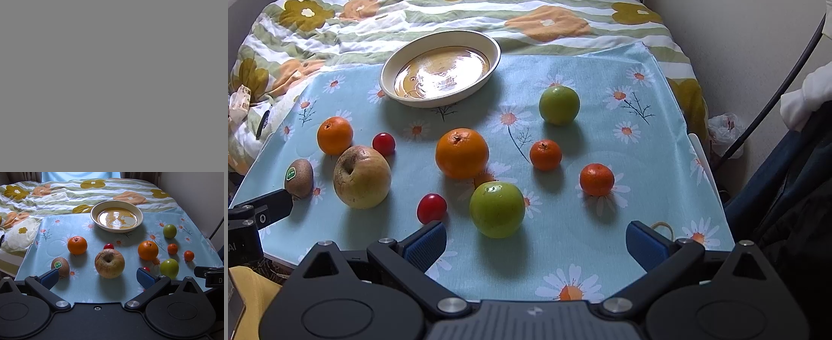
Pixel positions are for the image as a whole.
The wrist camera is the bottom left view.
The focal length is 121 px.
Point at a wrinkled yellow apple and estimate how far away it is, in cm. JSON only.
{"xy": [109, 263], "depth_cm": 26.4}
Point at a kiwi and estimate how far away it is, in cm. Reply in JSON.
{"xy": [61, 268], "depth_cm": 28.2}
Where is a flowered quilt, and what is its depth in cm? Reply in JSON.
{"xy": [34, 197], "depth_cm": 106.1}
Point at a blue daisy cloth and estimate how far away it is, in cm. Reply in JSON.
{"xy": [83, 285], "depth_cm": 28.5}
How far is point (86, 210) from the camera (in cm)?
79.9
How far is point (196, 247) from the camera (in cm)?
34.2
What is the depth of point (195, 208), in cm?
79.5
